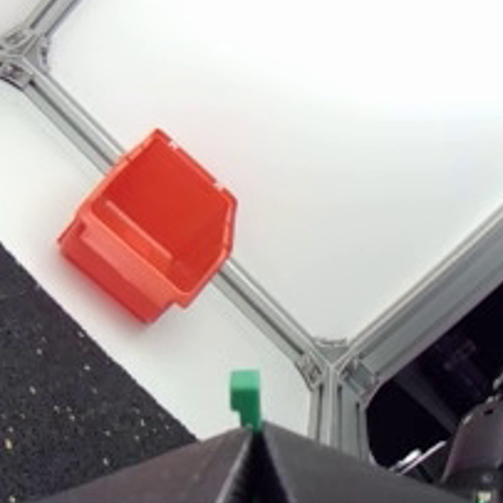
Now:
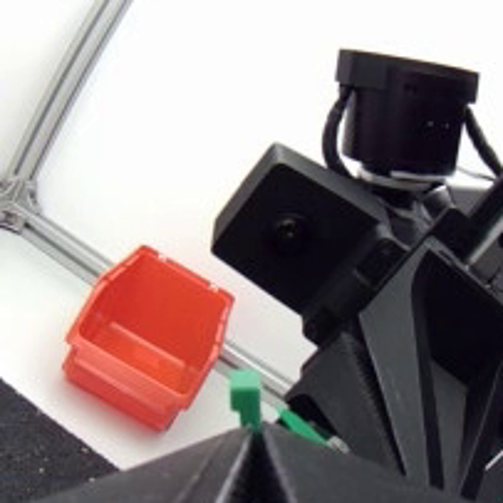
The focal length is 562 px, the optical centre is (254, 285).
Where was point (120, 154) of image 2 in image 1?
[145, 31]
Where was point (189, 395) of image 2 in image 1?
[189, 294]
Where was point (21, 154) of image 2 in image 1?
[41, 10]
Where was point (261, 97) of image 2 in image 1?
[306, 10]
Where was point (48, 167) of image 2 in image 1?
[66, 27]
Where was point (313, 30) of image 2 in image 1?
out of view
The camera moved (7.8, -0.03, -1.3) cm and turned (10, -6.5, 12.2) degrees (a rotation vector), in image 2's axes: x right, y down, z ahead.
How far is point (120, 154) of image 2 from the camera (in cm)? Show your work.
Same point in image 1: (145, 31)
Lens distortion: too large to triangulate
Depth ~ 85.1 cm
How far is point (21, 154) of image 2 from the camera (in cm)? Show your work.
Same point in image 1: (41, 10)
Lens distortion: too large to triangulate
Depth ~ 85.2 cm
